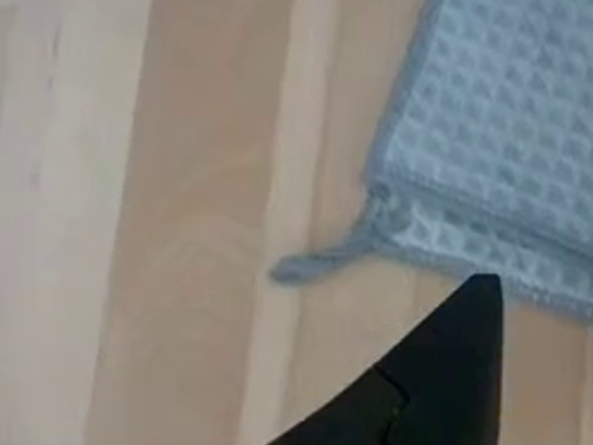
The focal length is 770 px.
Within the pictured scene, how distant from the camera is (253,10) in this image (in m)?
0.232

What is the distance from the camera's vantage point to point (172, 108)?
0.240m

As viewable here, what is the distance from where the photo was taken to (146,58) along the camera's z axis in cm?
24.5

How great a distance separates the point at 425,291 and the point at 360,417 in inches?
5.66

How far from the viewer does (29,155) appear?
25.8 cm

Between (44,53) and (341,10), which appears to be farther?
(44,53)

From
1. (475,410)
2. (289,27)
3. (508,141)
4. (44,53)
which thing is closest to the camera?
(475,410)

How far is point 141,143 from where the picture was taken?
0.798 feet

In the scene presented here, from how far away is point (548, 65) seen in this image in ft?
0.644

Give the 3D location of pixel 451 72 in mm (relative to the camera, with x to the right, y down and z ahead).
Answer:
(42, -41, 207)

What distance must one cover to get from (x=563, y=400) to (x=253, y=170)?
0.350ft

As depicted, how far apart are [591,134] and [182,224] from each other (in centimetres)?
11.9

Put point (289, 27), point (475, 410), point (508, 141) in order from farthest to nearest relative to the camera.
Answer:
point (289, 27) > point (508, 141) > point (475, 410)

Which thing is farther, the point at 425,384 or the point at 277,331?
the point at 277,331

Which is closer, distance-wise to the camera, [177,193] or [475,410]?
[475,410]

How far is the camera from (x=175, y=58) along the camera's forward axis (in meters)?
0.241

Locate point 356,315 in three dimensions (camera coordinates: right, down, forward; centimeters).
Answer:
(1.7, 2.5, 21.4)

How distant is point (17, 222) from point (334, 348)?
0.107 meters

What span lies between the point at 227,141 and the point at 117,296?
0.055 meters

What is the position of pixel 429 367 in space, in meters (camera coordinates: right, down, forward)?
(0.013, 0.014, 0.074)

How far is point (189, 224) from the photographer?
235 mm

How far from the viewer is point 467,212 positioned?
202 millimetres

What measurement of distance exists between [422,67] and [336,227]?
50 mm
